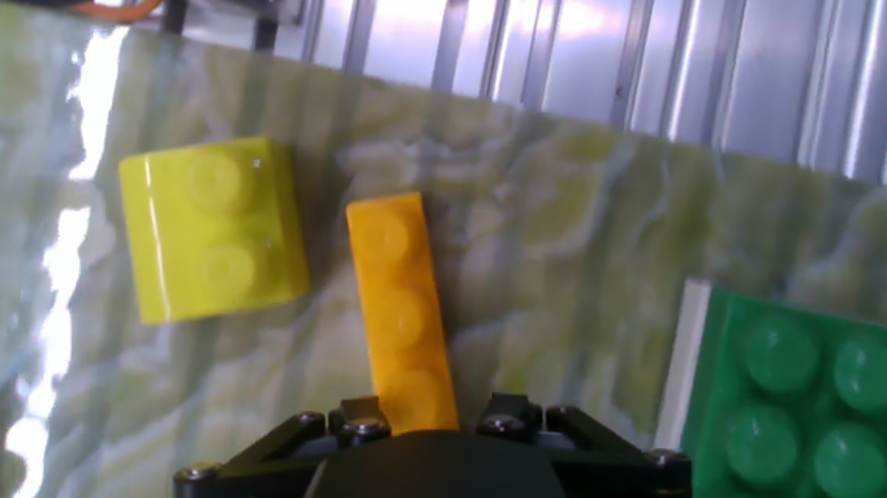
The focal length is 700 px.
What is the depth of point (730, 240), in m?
0.31
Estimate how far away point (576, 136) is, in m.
0.31
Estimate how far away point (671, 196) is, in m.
0.31
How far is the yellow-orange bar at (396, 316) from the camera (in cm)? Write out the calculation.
Physical size ≈ 3.1 cm
Edge pixels: (364, 322), (440, 310)
Apparent size = √((440 - 364)² + (322 - 310)²) = 77 px
Distance = focal length × physical size / apparent size = 700 × 3.1 / 77 = 28.2 cm
